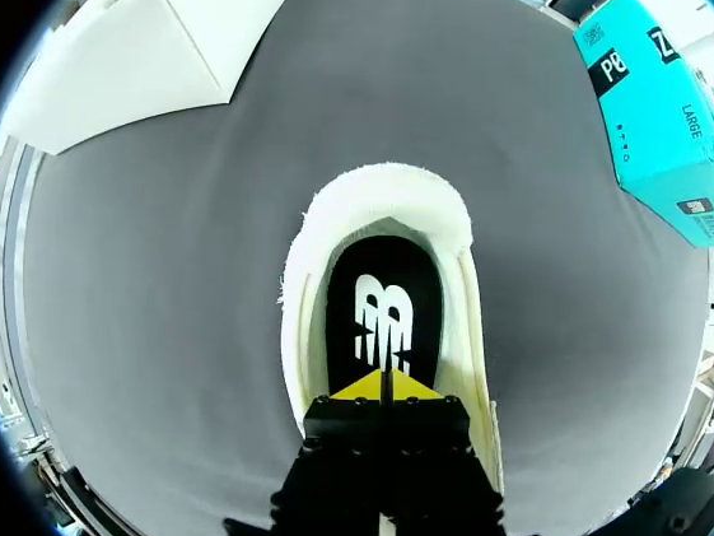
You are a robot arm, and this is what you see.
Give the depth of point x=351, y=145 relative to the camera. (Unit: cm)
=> About 17.3 cm.
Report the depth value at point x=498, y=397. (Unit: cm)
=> About 17.4 cm.
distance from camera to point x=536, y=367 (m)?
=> About 0.175 m.
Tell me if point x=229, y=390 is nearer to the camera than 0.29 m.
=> Yes.
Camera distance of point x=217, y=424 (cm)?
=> About 16.8 cm.
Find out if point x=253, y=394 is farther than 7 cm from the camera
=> Yes.
